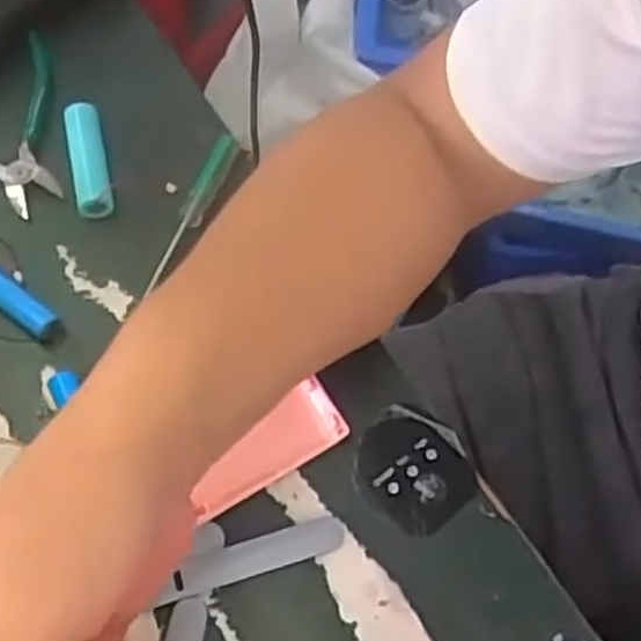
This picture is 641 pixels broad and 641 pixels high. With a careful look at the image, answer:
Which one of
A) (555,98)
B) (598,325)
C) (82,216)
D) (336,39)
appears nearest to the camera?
(555,98)

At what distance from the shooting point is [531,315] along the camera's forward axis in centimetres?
61.1

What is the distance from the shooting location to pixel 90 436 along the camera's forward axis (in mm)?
269

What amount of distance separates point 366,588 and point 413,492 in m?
0.048

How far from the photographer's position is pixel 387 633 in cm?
37.0

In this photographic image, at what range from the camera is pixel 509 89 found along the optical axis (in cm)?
36.2

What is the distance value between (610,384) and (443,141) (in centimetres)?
24.7

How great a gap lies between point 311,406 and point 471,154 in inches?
5.74

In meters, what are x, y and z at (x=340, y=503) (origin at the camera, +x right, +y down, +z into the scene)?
(0.009, 0.083, 0.393)

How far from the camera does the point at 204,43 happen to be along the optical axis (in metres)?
1.448

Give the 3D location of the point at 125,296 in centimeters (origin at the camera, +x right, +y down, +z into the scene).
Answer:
(-10.0, -1.2, 43.6)

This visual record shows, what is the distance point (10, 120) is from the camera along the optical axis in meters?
0.517

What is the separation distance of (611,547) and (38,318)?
0.353 meters

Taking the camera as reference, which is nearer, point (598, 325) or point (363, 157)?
point (363, 157)

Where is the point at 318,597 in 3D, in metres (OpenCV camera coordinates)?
(-0.001, 0.119, 0.375)

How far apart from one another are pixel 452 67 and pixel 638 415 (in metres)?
0.276

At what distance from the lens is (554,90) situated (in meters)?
0.356

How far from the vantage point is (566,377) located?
0.591 metres

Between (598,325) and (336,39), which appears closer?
(598,325)

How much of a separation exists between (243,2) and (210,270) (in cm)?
132.0

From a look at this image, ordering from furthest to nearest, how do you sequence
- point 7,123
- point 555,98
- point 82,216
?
point 7,123 → point 82,216 → point 555,98

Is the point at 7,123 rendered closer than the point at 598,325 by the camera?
Yes

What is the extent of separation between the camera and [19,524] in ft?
0.781
